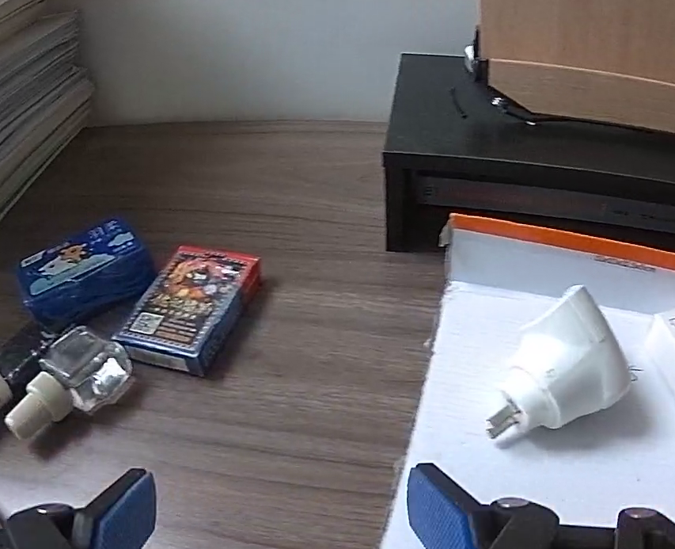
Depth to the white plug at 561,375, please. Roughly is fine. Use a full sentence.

The white plug at 561,375 lies at roughly 26 cm from the camera.

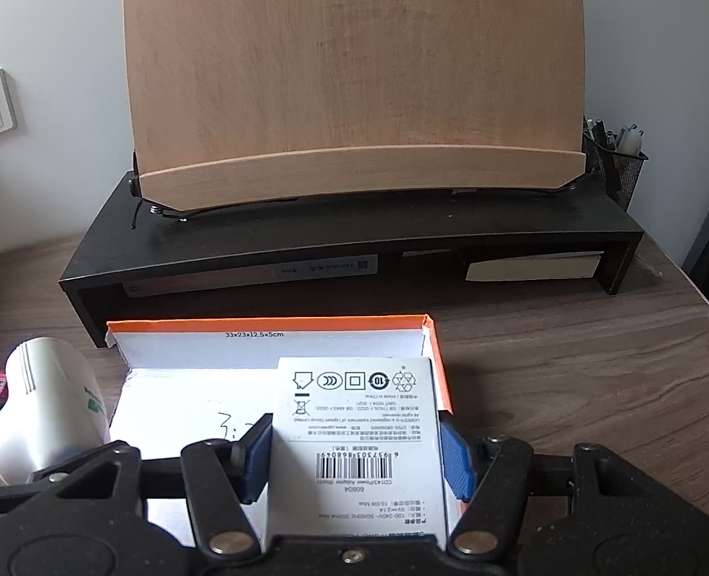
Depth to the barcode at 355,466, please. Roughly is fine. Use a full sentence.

The barcode at 355,466 lies at roughly 12 cm from the camera.

